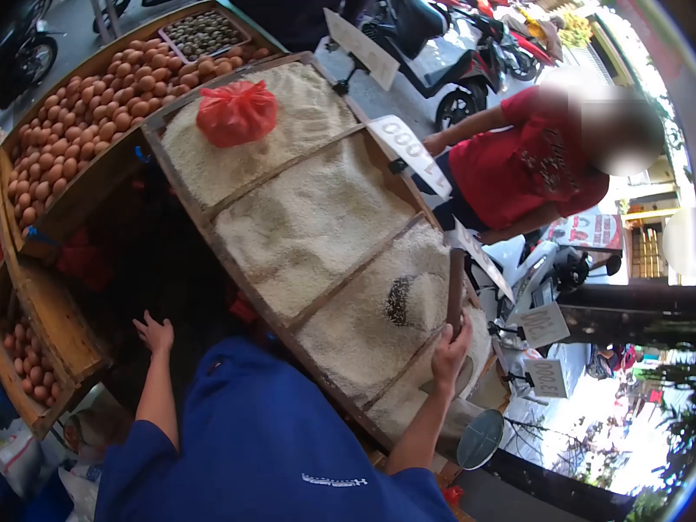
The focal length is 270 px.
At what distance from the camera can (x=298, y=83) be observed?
587mm

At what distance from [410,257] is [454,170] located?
0.479 m

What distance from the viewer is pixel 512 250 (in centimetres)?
117.2

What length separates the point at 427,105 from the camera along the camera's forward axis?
200.6cm

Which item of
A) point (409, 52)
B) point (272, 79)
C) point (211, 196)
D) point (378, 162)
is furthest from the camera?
point (409, 52)

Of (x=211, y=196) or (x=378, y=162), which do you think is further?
(x=378, y=162)

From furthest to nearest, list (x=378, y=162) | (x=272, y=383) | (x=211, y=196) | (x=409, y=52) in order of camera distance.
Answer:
(x=409, y=52) > (x=378, y=162) > (x=211, y=196) > (x=272, y=383)

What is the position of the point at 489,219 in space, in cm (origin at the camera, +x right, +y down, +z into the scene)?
(57.8, -17.2, 97.3)

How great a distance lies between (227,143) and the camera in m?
0.469

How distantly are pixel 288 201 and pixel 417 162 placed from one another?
0.298 meters

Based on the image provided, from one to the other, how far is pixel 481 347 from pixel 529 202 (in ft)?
1.712

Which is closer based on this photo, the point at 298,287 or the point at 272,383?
the point at 272,383

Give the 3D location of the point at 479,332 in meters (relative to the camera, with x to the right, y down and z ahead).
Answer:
(0.412, 0.219, 0.745)

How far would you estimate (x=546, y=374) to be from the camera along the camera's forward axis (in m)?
0.649

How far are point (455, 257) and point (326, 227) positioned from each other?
33.1 cm

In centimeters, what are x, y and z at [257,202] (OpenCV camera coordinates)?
(-20.0, -13.2, 56.5)

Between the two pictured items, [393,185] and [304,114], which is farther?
[393,185]

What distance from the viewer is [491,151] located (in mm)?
763

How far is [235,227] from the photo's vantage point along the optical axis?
0.538 meters

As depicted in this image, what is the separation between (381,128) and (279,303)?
0.439 meters

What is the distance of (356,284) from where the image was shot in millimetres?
627

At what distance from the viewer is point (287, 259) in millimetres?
612

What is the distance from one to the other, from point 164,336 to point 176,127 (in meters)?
0.478
